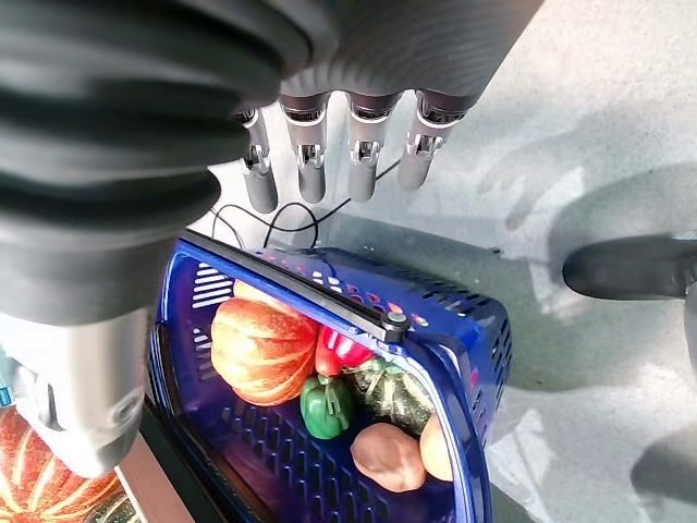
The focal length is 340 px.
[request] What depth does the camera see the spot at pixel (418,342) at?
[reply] ~249 mm
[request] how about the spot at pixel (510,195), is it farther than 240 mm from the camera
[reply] Yes
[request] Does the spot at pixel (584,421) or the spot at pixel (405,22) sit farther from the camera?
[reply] The spot at pixel (584,421)
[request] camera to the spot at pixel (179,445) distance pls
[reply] ~483 mm
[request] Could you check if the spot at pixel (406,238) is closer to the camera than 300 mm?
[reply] No
